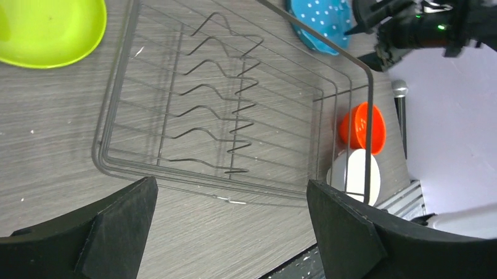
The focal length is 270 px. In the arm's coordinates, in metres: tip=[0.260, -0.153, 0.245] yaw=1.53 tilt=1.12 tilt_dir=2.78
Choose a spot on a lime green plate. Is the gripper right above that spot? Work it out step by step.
Lime green plate: at (47, 33)
Going straight down, the gripper lands at: (134, 185)
Error right in the picture ≈ -0.107 m
Error up in the picture ≈ 0.171 m
Picture right, in the arm's axes = (cos(yaw), sin(yaw)) = (cos(1.53), sin(1.53)) = (0.041, 0.999)
Picture up, in the arm's axes = (-sin(yaw), cos(yaw)) = (-0.999, 0.041)
Move = error right × picture right + error up × picture up = -0.107 × (0.041, 0.999) + 0.171 × (-0.999, 0.041) = (-0.175, -0.100) m
Target = tip + move = (0.260, -0.153) + (-0.175, -0.100) = (0.085, -0.253) m
Length of the move = √((-0.175)² + (-0.100)²) = 0.202 m
Lined up (within 0.02 m)? 0.202 ≥ 0.02, so no
